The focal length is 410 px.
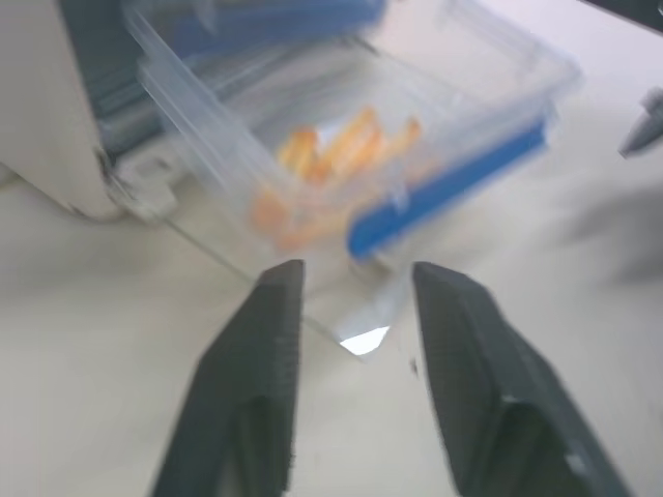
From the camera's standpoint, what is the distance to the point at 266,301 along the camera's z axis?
0.076 m

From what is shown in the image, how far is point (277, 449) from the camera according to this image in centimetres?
6.4

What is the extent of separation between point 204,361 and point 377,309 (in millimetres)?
159

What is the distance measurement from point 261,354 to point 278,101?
0.764 feet

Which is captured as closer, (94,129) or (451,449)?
(451,449)

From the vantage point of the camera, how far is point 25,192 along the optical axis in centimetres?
22.2

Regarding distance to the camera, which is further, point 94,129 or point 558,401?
point 94,129

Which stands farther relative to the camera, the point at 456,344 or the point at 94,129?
the point at 94,129

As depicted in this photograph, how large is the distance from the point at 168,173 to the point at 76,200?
0.046m

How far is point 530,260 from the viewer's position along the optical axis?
25.5cm

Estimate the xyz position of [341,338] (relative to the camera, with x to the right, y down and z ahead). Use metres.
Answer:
(0.005, 0.044, 0.205)

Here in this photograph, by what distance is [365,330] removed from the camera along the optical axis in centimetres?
20.9

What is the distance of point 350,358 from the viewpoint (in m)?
0.200

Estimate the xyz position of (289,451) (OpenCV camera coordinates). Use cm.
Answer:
(-0.7, 3.4, 6.8)

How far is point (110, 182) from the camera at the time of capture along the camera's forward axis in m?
0.201

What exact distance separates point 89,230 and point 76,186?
31mm

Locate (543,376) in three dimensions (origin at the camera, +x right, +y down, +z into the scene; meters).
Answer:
(0.032, 0.019, 0.061)

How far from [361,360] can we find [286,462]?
0.443 feet

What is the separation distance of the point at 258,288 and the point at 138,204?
0.522 ft

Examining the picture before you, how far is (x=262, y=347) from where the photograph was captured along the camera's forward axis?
6.6 cm

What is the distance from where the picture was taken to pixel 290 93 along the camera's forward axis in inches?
10.83
